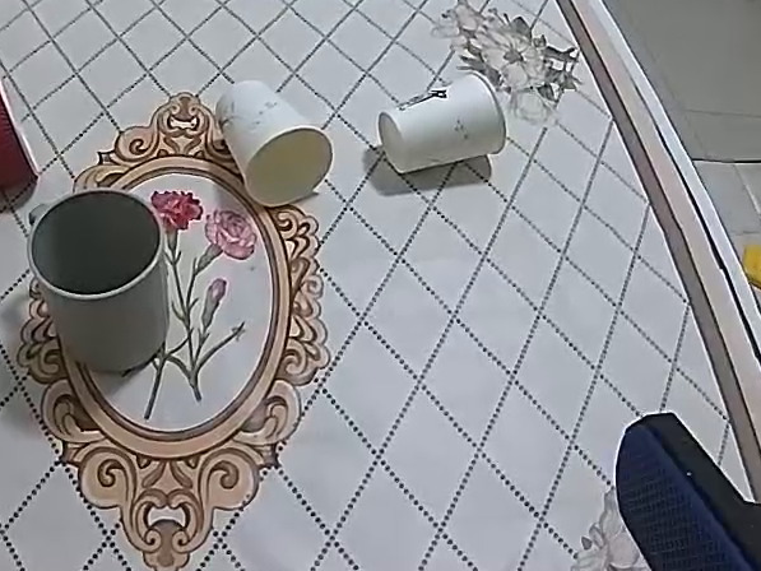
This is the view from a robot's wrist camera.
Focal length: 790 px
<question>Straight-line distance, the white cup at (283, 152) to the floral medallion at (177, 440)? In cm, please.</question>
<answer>I get 22.3 cm.</answer>
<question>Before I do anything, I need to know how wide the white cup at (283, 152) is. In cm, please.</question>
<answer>Probably around 6.4 cm.</answer>
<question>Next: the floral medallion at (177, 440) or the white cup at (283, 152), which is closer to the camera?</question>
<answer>The floral medallion is in front.</answer>
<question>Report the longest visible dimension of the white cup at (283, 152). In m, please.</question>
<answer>About 0.101 m, I think.</answer>
